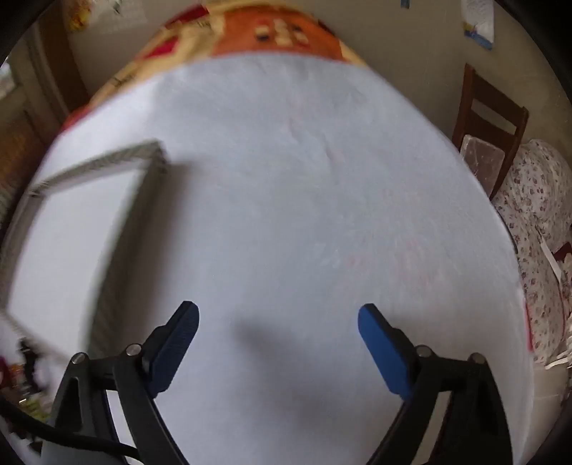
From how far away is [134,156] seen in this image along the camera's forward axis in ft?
0.654

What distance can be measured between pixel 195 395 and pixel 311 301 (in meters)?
0.112

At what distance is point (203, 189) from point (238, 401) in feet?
0.623

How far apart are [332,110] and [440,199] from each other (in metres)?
0.163

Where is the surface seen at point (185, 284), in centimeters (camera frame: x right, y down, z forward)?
(-7.2, 3.2, 16.2)

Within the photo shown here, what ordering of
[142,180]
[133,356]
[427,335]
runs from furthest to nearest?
[142,180]
[427,335]
[133,356]

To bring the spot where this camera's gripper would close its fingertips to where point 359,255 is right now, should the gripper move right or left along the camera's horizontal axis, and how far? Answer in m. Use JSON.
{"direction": "right", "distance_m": 0.066}

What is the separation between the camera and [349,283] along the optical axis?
159mm

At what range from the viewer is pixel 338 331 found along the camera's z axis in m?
0.142

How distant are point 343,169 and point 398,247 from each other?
96 millimetres

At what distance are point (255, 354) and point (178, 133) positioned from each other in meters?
0.243

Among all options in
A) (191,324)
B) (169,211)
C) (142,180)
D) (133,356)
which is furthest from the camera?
(169,211)

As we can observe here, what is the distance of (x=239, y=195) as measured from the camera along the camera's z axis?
0.200 meters

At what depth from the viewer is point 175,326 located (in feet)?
0.282

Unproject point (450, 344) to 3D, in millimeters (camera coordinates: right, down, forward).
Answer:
(148, 85, 127)

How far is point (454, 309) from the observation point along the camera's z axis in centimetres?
14.0

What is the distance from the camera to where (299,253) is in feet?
0.561

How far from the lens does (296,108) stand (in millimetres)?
219

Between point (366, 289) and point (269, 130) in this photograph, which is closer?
point (366, 289)

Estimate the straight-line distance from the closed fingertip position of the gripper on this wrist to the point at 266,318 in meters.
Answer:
0.027

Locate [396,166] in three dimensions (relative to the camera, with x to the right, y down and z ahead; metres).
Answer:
(0.134, -0.087, 0.208)

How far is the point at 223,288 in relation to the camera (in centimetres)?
16.0

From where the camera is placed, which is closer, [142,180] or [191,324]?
[191,324]

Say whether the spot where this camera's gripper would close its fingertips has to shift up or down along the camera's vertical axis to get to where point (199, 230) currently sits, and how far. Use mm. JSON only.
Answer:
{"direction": "up", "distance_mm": 49}

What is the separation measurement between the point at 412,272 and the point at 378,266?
0.108 feet

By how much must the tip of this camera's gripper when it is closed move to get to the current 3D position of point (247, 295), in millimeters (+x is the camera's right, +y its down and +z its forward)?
(-22, 1, 28)

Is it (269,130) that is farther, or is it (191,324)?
(269,130)
